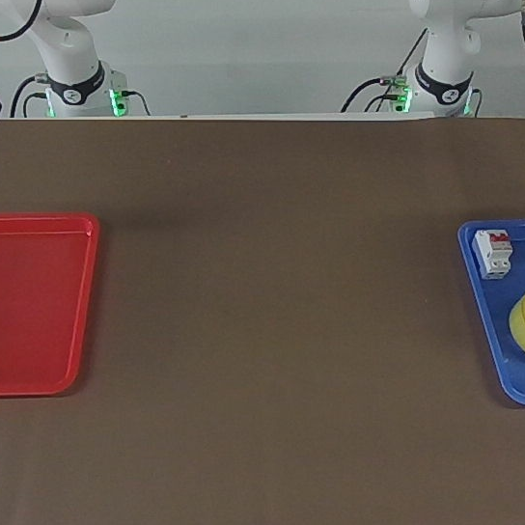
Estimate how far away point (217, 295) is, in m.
0.997
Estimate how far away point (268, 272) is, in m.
1.028
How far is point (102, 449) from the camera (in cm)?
84.9
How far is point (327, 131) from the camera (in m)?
1.238
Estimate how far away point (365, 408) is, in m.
0.892
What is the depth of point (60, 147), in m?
1.195
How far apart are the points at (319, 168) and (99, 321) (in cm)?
51.0
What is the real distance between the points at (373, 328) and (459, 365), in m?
0.145
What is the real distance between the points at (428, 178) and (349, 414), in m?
0.510
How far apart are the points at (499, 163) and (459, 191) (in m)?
0.120
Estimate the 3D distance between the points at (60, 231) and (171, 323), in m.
0.277
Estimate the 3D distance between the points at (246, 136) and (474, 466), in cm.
73.4
